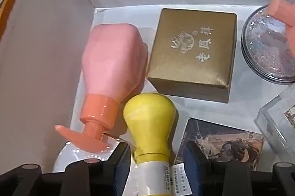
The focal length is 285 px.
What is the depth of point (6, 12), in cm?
16.4
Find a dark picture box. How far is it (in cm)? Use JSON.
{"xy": [231, 143], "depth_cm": 18.9}
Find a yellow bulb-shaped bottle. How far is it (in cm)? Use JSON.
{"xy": [150, 117], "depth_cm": 19.8}
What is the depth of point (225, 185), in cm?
8.4
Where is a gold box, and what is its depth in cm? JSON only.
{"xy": [193, 52], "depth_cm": 19.4}
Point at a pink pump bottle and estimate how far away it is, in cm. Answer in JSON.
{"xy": [114, 64], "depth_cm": 20.7}
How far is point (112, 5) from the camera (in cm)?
27.3
